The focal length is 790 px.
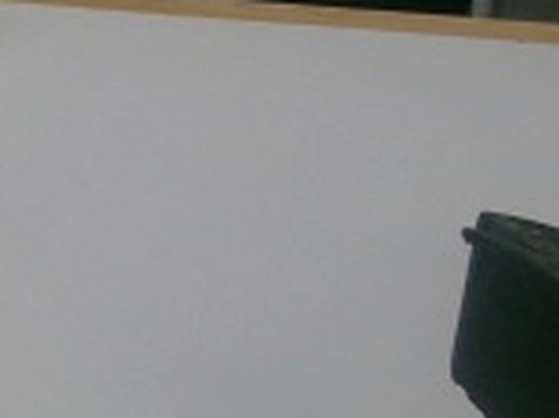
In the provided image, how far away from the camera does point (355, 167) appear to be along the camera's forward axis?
1.057 ft

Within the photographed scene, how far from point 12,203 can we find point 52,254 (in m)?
0.04

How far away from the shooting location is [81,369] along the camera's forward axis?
0.719 ft

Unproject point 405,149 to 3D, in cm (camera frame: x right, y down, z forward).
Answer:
(4.9, -2.4, 33.6)

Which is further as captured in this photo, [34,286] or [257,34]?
[257,34]

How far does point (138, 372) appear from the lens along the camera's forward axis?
0.22 meters

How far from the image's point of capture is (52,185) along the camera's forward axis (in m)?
0.31

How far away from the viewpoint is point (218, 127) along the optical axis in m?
0.36

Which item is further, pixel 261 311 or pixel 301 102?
pixel 301 102

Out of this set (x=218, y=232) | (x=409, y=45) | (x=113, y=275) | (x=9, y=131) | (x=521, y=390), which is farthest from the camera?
(x=409, y=45)

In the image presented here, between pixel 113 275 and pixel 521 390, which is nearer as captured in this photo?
pixel 521 390

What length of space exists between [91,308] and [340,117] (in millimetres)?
164

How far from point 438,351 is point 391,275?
0.121ft

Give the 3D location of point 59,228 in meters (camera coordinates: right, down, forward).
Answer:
(-0.081, 0.007, 0.282)

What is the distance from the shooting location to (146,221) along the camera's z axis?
0.940ft

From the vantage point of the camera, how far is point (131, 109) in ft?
1.22

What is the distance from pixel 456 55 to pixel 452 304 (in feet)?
0.67

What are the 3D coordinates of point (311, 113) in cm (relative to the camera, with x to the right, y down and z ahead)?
(1.3, -4.3, 36.7)

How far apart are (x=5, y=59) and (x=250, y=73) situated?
0.480 feet

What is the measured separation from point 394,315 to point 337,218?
56 mm

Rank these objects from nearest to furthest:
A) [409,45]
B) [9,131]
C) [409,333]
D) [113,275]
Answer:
[409,333] → [113,275] → [9,131] → [409,45]

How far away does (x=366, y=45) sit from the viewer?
43.8 cm

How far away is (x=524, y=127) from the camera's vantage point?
0.35 metres
